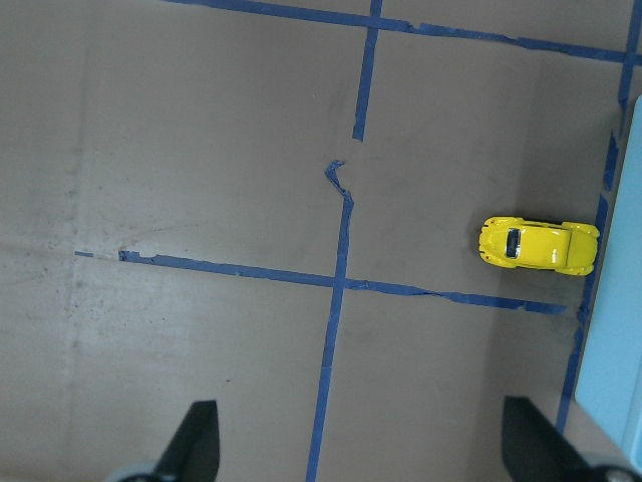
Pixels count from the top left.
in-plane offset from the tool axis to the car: Right 17.6 cm, up 3.2 cm
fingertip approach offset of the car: 24.6 cm
